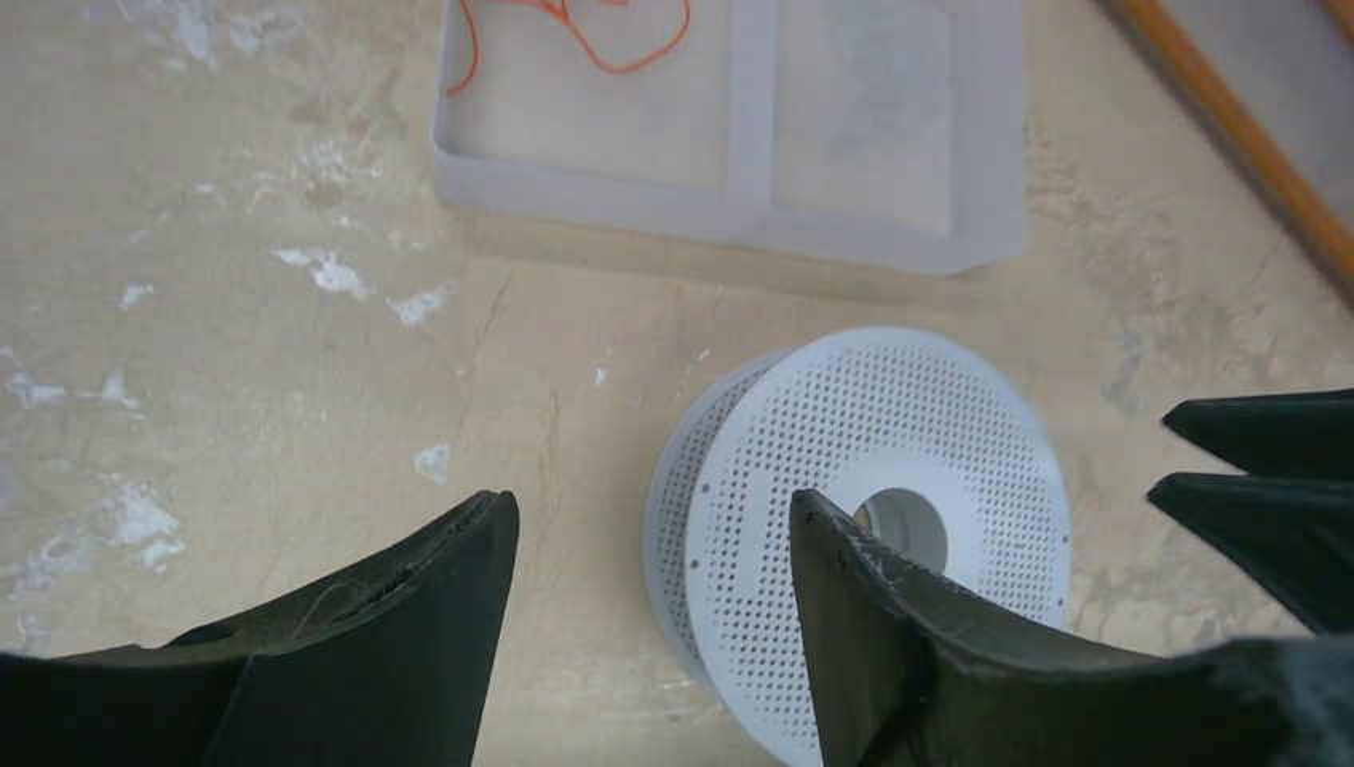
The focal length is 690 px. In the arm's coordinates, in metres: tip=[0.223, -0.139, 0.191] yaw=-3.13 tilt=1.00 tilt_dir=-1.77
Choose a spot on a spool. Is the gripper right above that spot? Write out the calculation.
Spool: at (872, 416)
Going straight down, the gripper lands at: (544, 492)
Gap right in the picture ≈ 0.132 m
Gap up in the picture ≈ 0.034 m
Picture right, in the arm's axes = (cos(yaw), sin(yaw)) = (cos(-3.13), sin(-3.13)) = (-1.000, -0.012)
Picture up, in the arm's axes = (-sin(yaw), cos(yaw)) = (0.012, -1.000)
Move = gap right × picture right + gap up × picture up = 0.132 × (-1.000, -0.012) + 0.034 × (0.012, -1.000) = (-0.132, -0.036) m
Goal = tip + move = (0.223, -0.139) + (-0.132, -0.036) = (0.091, -0.175) m
Distance to move = √((-0.132)² + (-0.036)²) = 0.137 m
Lined up (within 0.02 m)? 0.137 ≥ 0.02, so no
